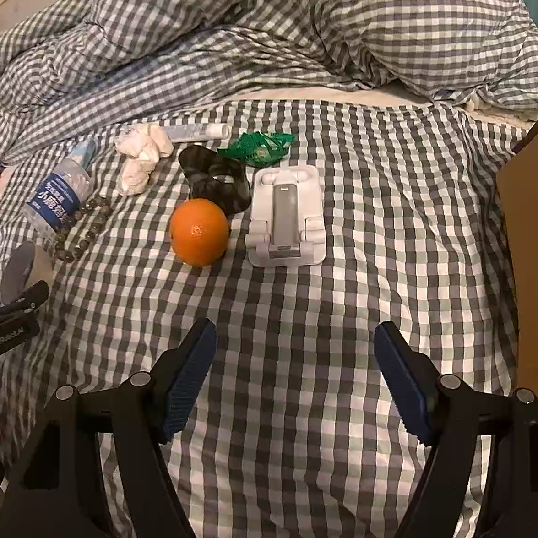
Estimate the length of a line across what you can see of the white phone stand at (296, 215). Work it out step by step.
Real size ≈ 6.4 cm
Endpoints: (251, 218), (323, 214)
Apparent size = √((323 - 251)² + (218 - 214)²) = 72 px
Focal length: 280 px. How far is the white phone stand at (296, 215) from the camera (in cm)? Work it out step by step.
Depth = focal length · real size / apparent size = 280 · 6.4 / 72 = 24.9 cm
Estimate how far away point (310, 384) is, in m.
0.183
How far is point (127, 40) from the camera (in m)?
0.244
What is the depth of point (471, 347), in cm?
18.1
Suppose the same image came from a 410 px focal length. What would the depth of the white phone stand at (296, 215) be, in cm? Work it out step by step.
Depth = focal length · real size / apparent size = 410 · 6.4 / 72 = 36.4 cm
